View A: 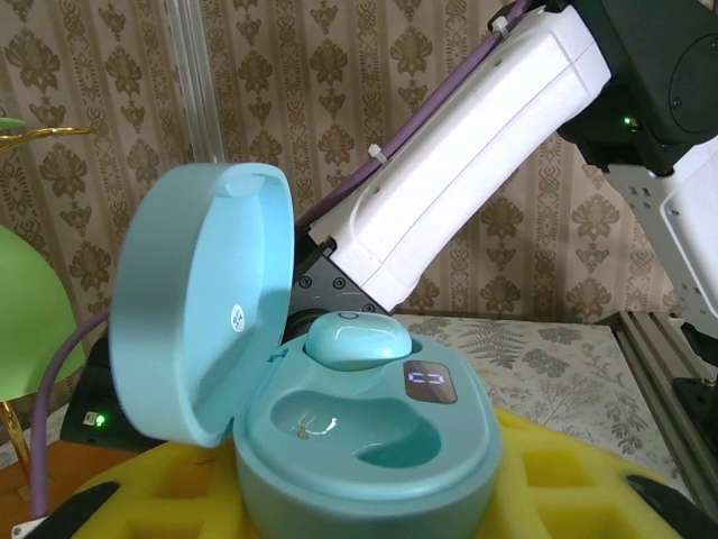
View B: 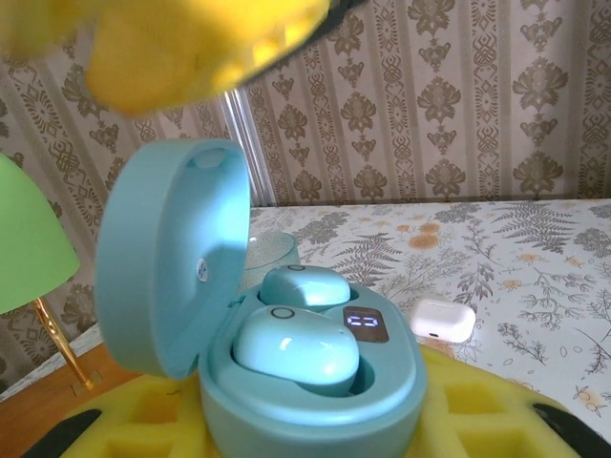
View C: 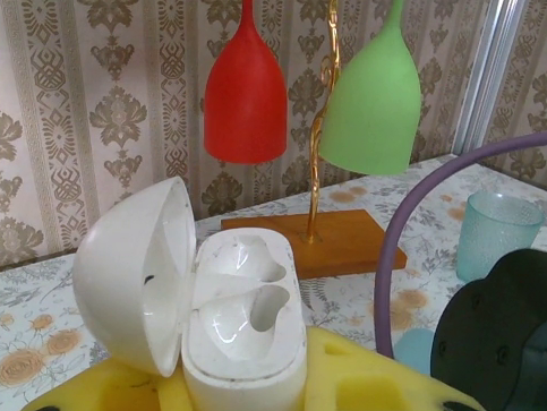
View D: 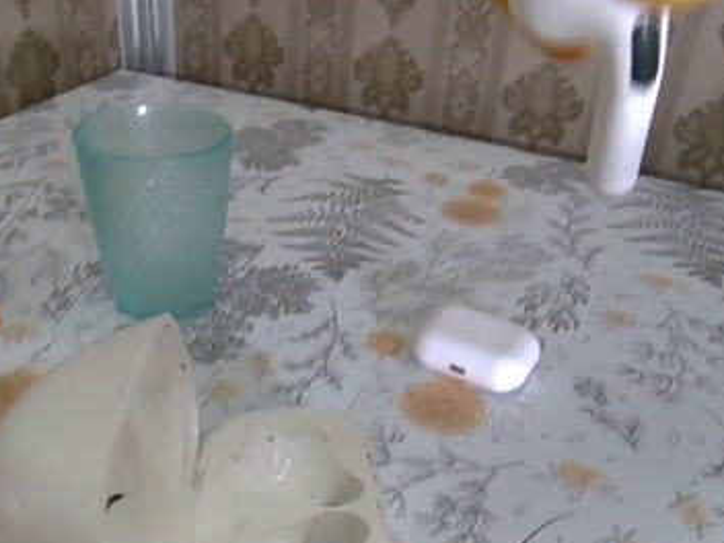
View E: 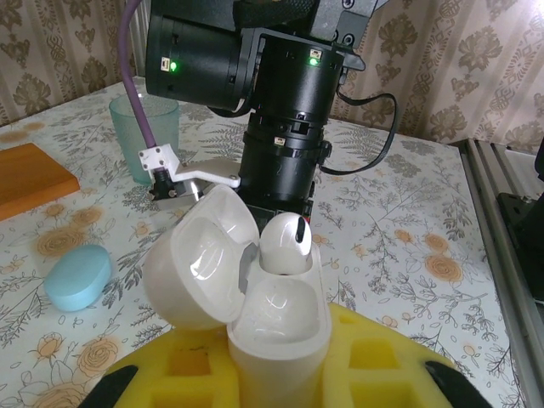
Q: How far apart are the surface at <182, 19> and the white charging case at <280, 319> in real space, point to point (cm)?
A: Straight line: 18.5 cm.
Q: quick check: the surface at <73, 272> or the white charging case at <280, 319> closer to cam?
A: It's the white charging case at <280, 319>.
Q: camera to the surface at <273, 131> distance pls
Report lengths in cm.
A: I'd estimate 22.2 cm.
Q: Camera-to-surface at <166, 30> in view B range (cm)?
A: 9.3 cm or so.
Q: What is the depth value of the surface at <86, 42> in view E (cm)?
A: Close to 62.8 cm.
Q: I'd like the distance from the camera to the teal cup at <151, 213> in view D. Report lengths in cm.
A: I'd estimate 37.5 cm.
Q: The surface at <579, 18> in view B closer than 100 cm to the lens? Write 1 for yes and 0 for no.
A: 1
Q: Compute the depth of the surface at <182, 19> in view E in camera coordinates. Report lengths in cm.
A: I'd say 18.9 cm.
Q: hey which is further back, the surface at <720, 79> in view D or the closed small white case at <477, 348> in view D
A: That's the surface at <720, 79> in view D.
